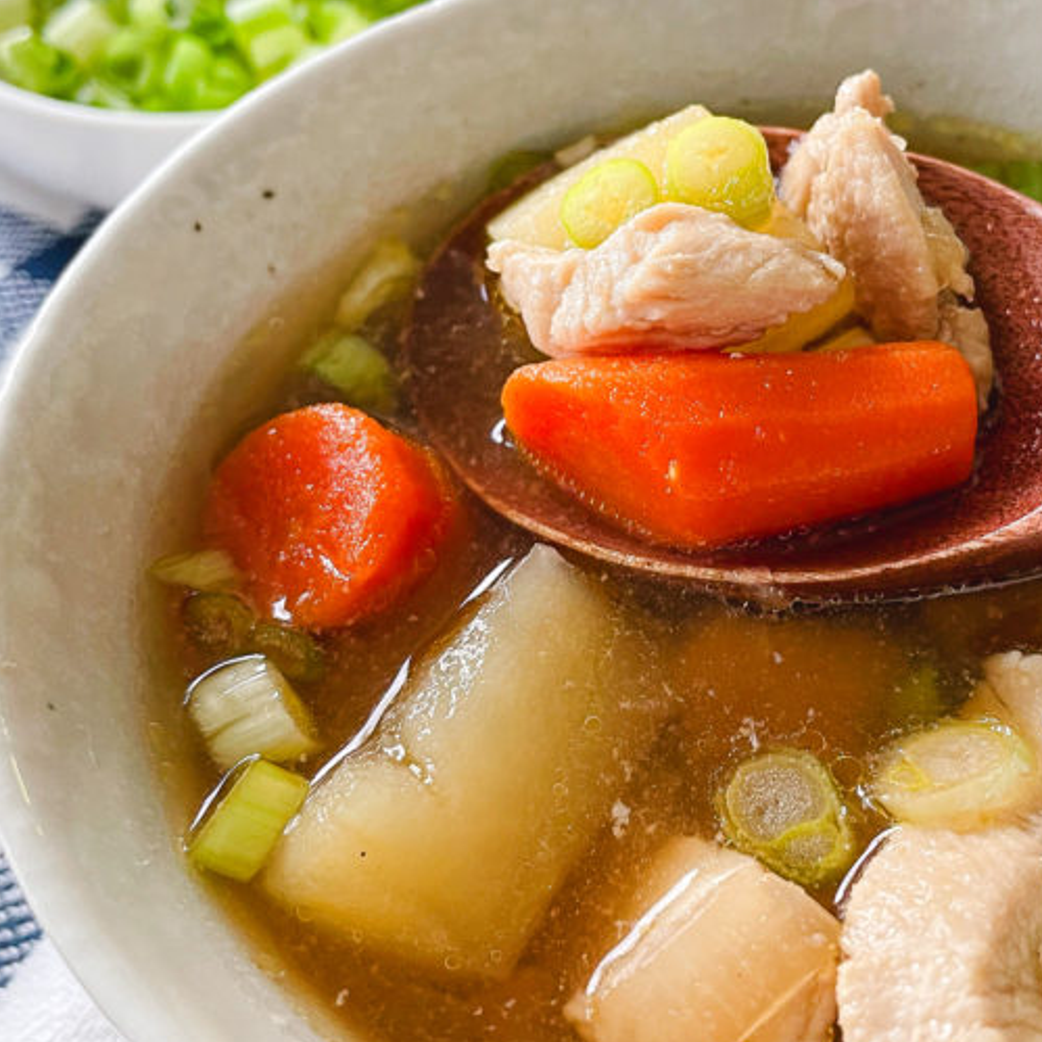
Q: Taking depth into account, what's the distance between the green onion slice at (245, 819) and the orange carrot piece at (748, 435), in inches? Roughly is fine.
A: 2
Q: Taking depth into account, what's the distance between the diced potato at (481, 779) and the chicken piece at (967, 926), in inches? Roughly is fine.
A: 2
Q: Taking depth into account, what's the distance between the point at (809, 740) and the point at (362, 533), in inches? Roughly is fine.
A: 2
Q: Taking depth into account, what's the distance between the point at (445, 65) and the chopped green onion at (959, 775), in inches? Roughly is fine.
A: 3
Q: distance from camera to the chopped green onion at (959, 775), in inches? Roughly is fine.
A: 9
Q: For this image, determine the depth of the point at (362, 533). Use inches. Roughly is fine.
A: 9
